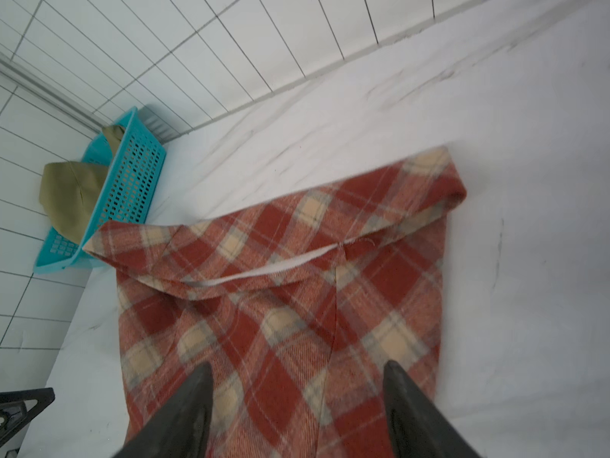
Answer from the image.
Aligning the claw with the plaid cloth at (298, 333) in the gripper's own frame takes 0.2 centimetres left and 12.4 centimetres down.
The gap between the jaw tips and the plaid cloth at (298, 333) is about 18.2 centimetres.
